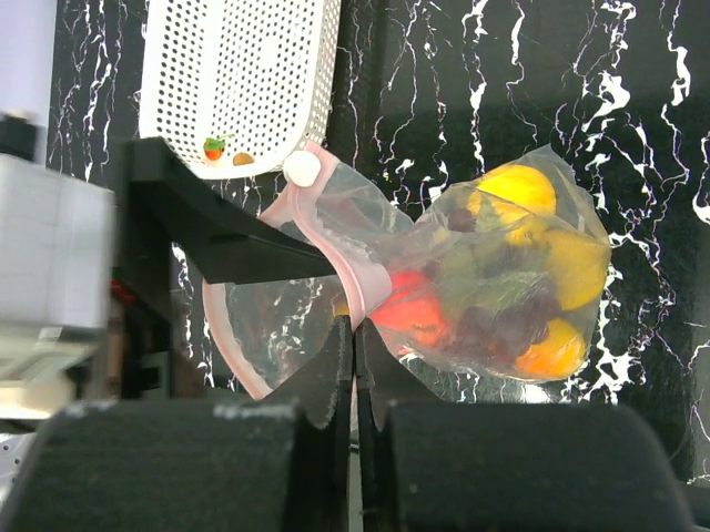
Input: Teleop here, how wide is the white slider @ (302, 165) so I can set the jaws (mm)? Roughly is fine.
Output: 15 millimetres
